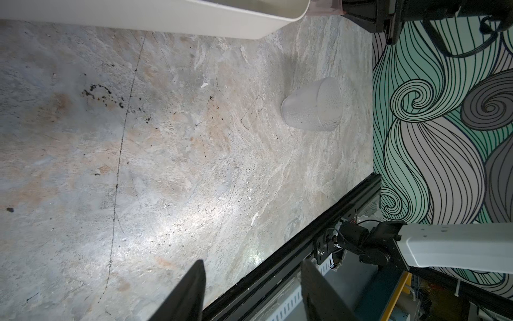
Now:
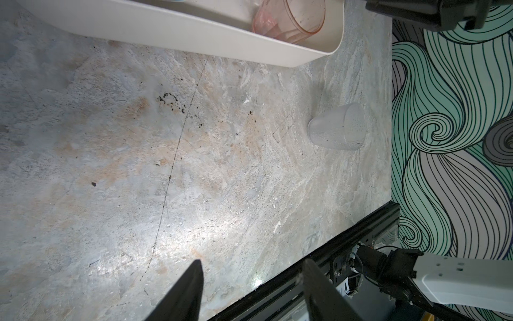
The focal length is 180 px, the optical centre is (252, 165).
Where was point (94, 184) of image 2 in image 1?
[10, 209]
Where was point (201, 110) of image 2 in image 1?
[145, 101]
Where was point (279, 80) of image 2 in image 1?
[243, 56]
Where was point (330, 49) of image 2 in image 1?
[296, 15]
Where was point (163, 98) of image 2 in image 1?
[90, 91]
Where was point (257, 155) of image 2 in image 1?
[224, 146]
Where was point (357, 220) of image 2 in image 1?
[339, 197]
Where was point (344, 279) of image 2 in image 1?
[328, 255]
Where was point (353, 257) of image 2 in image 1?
[335, 234]
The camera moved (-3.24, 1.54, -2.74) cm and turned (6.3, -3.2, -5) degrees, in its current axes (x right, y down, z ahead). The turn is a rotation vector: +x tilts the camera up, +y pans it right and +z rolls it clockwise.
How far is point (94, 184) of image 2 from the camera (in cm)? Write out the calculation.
Match in image 1: (10, 209)
Lens distortion: small
Without the rotation = (10, 209) rotated by (-6.3, 3.2, 5) degrees = (27, 206)
Parallax in x = 27 - 94 = -67 px
Pixels from centre = 27 - 252 = -225 px
Depth = (focal length × move right - pixels from centre × move ahead) / parallax = (180 × (-3.24) - (-225) × (-2.74)) / (-67) = (-583.2 - 616.5) / (-67) = -1199.7 / (-67) = 17.9 cm
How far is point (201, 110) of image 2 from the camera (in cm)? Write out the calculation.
Match in image 1: (145, 101)
Lens distortion: small
Without the rotation = (145, 101) rotated by (-6.3, 3.2, 5) degrees = (166, 116)
Parallax in x = 166 - 201 = -35 px
Pixels from centre = 166 - 252 = -86 px
Depth = (focal length × move right - pixels from centre × move ahead) / parallax = (180 × (-3.24) - (-86) × (-2.74)) / (-35) = (-583.2 - 235.64) / (-35) = -818.84 / (-35) = 23.4 cm
